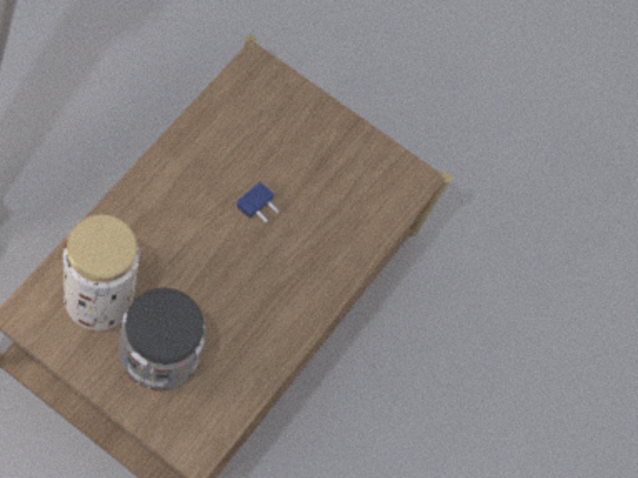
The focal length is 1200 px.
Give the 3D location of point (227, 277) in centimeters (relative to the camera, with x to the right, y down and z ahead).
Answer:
(-10.4, 4.4, 137.6)

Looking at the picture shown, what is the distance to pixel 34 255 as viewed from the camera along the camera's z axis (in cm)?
150.8

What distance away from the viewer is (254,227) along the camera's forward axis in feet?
4.62

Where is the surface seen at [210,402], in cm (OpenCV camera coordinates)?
(-11.8, 17.9, 131.0)

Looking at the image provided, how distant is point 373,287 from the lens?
1581 mm

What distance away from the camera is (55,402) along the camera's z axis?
4.666 feet

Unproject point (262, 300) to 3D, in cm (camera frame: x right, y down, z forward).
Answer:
(-6.4, 7.0, 137.3)

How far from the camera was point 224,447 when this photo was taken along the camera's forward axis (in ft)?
4.24

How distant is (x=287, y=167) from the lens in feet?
4.76

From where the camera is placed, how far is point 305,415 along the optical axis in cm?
148.9

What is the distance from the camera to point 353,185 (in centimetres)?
145.8

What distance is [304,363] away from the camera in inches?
59.26
